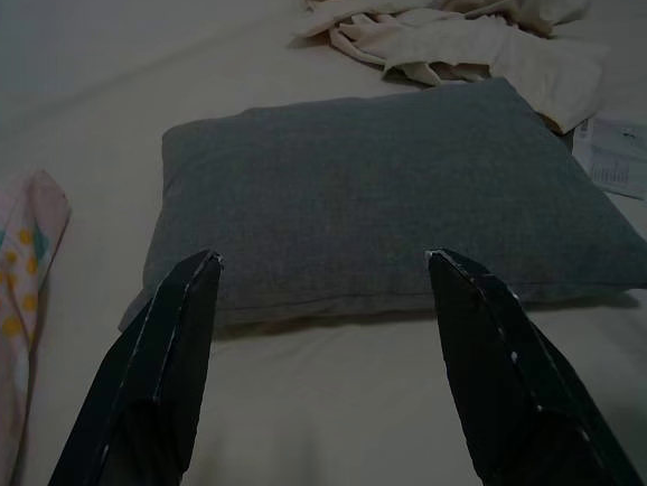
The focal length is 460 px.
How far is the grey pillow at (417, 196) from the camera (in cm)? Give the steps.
Physical size: about 35.7 cm
Edges: (159, 216), (592, 184)
Size in the image = sqrt((592 - 159)^2 + (216 - 184)^2) = 434 px
Distance from the camera = focal length * physical size / size in the image = 460 * 35.7 / 434 = 37.8 cm
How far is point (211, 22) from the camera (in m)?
0.843
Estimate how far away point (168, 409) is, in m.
0.073
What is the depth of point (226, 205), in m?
0.356
